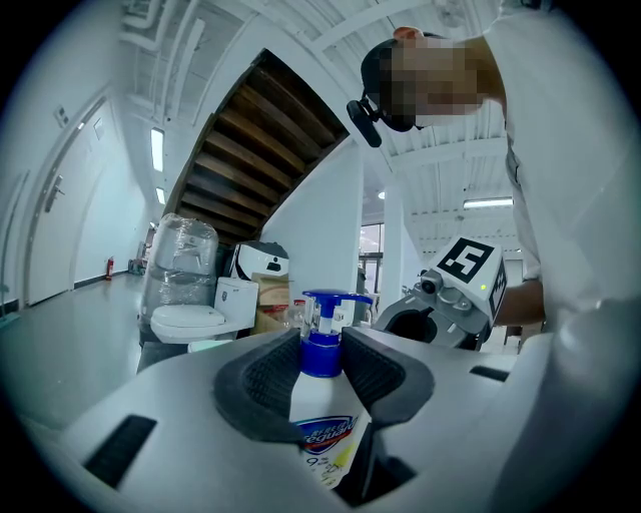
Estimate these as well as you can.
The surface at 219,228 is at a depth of 200 cm.
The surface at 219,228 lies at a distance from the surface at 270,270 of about 130 cm.
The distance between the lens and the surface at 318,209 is 167 cm.
